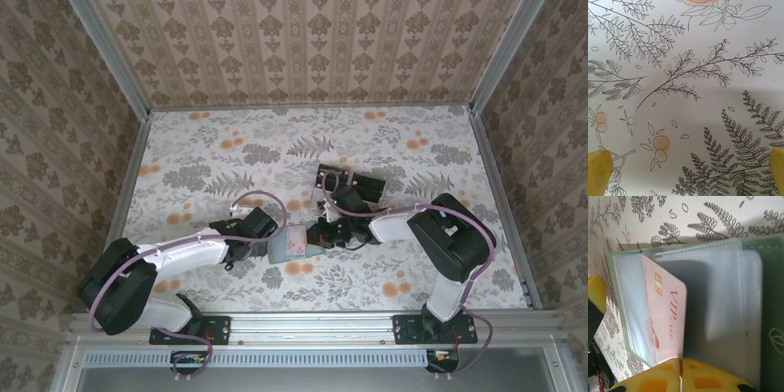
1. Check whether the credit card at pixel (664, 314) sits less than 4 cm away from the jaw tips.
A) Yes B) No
A)
